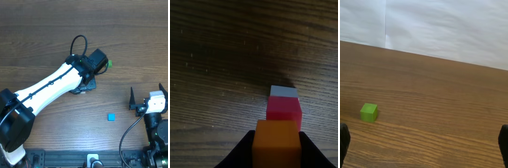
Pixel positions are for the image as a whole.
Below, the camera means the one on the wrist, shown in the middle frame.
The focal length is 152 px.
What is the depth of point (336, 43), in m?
0.142
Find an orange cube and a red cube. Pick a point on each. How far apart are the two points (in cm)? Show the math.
Orange cube: pixel (275, 139), depth ≈ 8.1 cm
Red cube: pixel (285, 112), depth ≈ 10.9 cm
Gap in the image plane ≈ 1.2 cm
Depth gap = 10.9 - 8.1 = 2.8 cm
Distance = √(gap in the image plane² + depth gap²) = √(1.2² + 2.8²) = 3.0 cm
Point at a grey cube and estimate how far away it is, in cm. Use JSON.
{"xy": [285, 91], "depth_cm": 14.4}
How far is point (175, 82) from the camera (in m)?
0.156
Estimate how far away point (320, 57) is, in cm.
14.7
